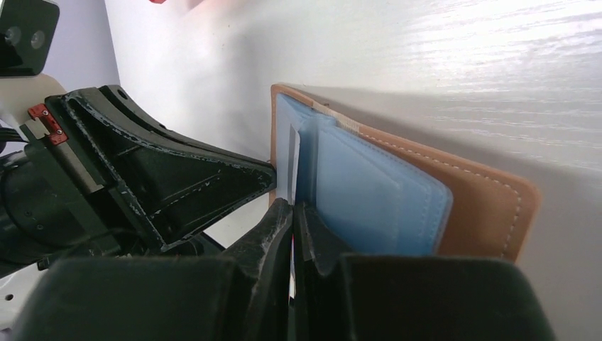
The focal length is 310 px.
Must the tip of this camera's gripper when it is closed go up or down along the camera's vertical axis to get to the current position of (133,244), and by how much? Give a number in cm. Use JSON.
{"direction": "down", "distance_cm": 2.5}

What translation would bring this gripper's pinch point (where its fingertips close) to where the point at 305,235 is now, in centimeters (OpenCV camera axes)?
(0.5, 0.2, -5.5)

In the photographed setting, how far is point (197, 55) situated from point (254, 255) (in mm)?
256

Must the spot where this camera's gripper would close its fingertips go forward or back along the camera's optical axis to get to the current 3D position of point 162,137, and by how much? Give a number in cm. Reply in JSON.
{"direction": "forward", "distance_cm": 3.3}

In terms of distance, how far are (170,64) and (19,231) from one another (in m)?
0.240

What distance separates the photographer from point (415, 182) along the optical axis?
10.2cm

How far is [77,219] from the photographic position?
0.523 feet

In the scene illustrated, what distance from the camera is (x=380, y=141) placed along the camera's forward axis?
0.420ft

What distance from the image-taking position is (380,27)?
5.16 inches

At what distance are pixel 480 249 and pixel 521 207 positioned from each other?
0.067 feet

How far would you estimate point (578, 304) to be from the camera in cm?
9.5

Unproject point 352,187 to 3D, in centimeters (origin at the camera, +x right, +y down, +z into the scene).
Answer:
(2.2, 0.8, 12.4)

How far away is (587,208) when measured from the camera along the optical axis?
8.9 centimetres

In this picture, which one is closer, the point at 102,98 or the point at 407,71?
the point at 407,71

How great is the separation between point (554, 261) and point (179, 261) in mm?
117

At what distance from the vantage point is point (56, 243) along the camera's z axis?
174 mm

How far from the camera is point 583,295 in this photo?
0.309ft

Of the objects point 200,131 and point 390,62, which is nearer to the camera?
point 390,62

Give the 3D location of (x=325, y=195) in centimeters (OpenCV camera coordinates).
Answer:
(1.2, 1.2, 13.8)

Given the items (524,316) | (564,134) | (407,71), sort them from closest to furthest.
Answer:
(524,316)
(564,134)
(407,71)

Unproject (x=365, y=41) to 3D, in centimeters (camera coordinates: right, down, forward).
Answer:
(3.0, -5.8, 13.8)

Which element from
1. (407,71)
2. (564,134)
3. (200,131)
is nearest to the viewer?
(564,134)

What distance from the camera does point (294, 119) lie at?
15.1cm

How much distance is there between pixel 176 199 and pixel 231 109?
0.099 metres

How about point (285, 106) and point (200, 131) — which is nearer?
point (285, 106)

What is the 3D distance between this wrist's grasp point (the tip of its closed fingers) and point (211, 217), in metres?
0.067

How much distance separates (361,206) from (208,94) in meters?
0.211
